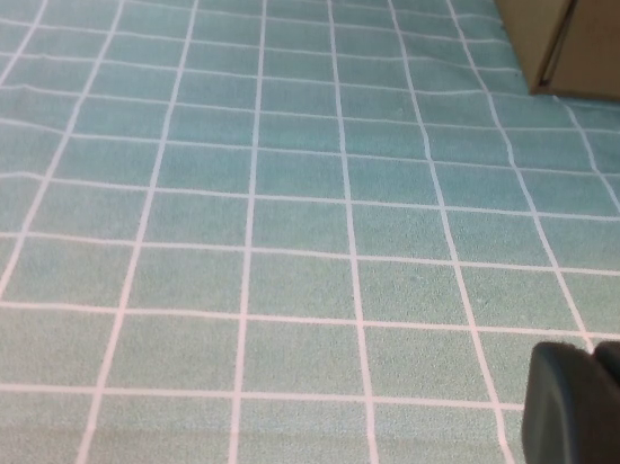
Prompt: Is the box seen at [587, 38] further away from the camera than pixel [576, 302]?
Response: Yes.

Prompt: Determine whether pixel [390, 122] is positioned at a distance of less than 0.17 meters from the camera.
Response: No.

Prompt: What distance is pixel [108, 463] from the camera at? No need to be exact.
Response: 9 inches.

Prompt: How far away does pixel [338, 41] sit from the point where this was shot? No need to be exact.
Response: 18 inches.

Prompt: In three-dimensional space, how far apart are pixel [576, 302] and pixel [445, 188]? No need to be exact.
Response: 3 inches.

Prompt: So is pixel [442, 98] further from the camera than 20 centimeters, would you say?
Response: Yes.

